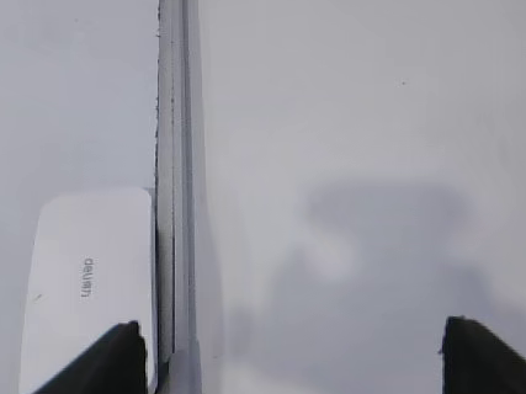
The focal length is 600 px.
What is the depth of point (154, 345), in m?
0.295
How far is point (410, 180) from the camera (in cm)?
40.4
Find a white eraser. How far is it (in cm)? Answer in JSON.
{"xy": [94, 249], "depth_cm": 32.1}
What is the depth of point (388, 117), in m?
0.437
